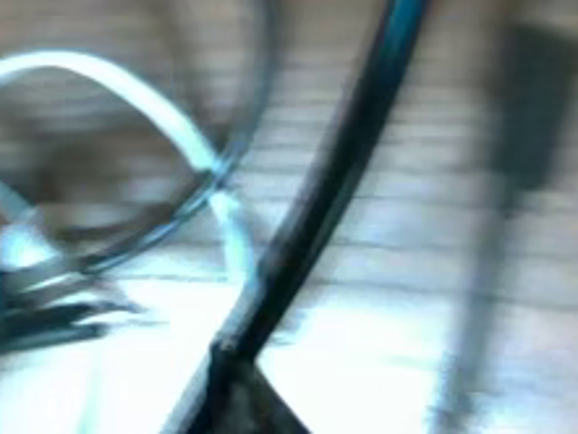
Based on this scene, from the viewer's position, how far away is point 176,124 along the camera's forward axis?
0.176 meters

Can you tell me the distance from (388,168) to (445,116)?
0.015 m

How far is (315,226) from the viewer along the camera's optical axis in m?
0.180

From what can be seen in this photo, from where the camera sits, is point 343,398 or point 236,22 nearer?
point 236,22

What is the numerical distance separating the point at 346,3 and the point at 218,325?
0.072 metres

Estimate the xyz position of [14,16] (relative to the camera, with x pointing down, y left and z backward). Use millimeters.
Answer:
(-43, 58, -172)

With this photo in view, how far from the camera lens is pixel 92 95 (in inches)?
6.91

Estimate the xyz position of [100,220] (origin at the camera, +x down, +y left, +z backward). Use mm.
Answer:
(1, 41, -183)

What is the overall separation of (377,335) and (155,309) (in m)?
0.046

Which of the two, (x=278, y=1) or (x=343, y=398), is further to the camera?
(x=343, y=398)

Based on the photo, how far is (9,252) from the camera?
187 millimetres

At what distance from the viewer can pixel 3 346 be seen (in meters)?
0.193

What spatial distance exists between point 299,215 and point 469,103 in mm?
39

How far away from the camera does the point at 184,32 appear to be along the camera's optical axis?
171 millimetres

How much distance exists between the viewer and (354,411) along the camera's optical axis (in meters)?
0.190

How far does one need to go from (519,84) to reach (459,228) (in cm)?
3.0

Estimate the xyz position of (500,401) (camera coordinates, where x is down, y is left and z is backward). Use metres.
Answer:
(0.036, -0.040, -0.187)

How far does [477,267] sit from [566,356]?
2.4 centimetres

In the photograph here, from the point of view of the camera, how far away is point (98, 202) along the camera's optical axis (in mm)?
182

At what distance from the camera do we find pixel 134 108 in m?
0.176
